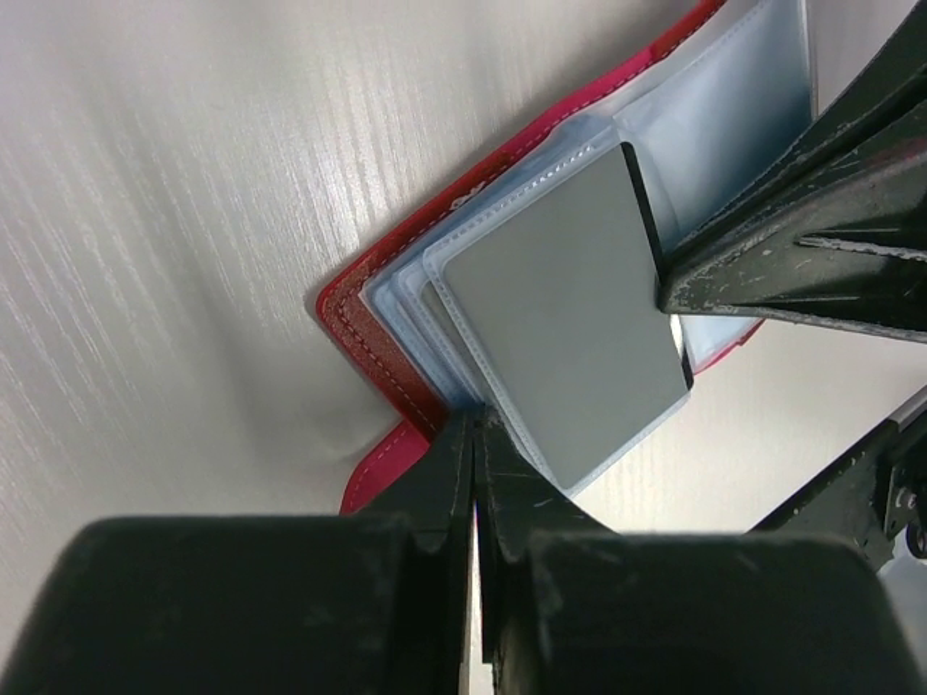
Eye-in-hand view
Q: How much left-right adjustment before the fingers are lined up with the grey card at (555, 290)?
A: Right 2.0 cm.
Q: In the direction the gripper is pointing, how far off is the grey card at (555, 290)?
A: 2.1 cm.
